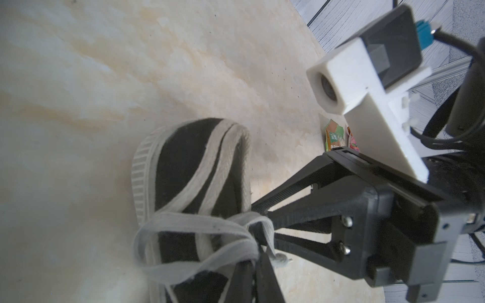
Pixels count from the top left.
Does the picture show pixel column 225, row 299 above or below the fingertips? below
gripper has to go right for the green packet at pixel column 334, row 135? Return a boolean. true
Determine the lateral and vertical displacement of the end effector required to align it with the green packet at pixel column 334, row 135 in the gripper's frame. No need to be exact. 19 centimeters to the right, 4 centimeters down
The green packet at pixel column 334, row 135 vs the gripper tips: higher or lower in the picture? higher
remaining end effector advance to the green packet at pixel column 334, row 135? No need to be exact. 31 centimeters
